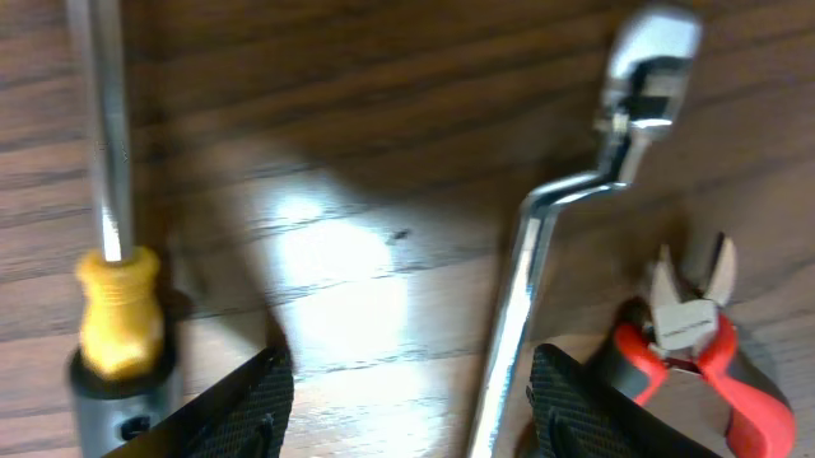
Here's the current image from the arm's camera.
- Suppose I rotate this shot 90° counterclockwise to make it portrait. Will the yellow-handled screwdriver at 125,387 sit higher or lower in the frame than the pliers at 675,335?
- lower
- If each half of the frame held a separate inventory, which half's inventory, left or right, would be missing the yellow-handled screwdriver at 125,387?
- right
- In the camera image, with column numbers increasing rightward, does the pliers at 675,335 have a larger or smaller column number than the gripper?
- larger
